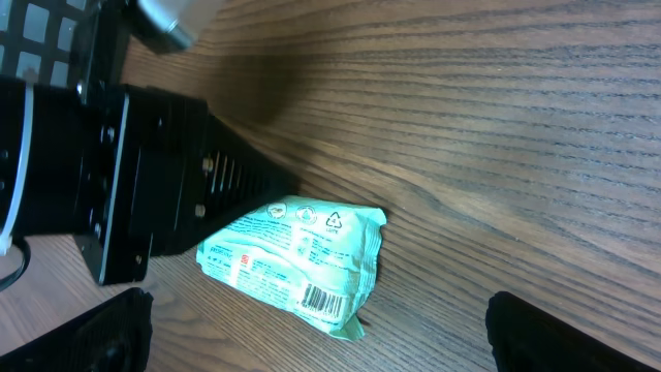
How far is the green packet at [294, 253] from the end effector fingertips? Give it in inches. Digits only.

3.9

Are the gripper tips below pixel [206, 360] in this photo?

No.

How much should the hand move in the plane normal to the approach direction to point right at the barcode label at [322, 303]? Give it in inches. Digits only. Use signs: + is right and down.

[-0.1, 2.6]

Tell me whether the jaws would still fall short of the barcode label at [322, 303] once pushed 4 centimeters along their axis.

Yes.

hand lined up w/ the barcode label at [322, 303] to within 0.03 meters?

No.

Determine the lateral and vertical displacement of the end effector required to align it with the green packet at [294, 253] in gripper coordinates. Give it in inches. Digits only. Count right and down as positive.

[-0.8, 1.7]

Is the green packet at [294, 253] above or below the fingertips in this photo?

Above.

